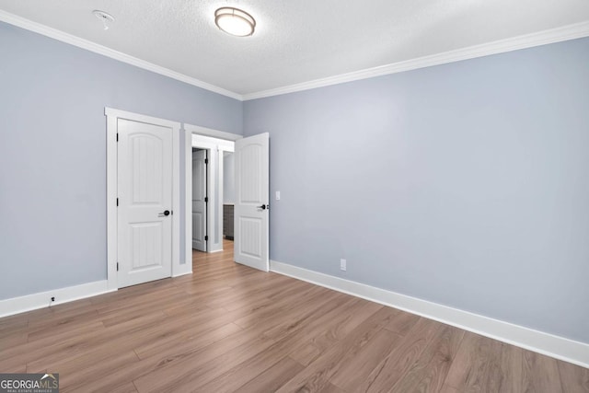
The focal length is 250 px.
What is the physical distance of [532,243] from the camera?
2305 millimetres

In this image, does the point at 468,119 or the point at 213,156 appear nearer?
the point at 468,119

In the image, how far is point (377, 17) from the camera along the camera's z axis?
229 centimetres

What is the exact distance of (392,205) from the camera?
306 centimetres

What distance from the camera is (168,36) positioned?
266 cm

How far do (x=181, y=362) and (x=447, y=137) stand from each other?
128 inches

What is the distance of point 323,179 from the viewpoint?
3646 mm

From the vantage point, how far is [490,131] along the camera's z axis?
98.0 inches

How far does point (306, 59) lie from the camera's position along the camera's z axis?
3.07 m

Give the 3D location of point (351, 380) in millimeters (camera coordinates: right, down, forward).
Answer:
(402, 1309, 1779)

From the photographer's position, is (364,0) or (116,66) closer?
(364,0)

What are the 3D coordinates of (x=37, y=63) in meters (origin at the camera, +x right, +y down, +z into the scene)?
(-2.68, -1.38, 2.60)

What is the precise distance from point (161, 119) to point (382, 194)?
318 cm

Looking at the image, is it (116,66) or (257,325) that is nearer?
(257,325)

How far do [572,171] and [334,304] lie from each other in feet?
8.48

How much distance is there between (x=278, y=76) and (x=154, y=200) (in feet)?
8.16

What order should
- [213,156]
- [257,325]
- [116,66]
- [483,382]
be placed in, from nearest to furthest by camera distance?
1. [483,382]
2. [257,325]
3. [116,66]
4. [213,156]

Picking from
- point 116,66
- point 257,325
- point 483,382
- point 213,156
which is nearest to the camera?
point 483,382

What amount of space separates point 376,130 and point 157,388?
10.6 feet

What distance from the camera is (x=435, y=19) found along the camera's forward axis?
2258mm

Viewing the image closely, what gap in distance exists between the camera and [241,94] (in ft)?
14.5

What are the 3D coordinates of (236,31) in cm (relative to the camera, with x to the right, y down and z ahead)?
(-56, -159, 241)

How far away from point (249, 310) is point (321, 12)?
3.04 metres
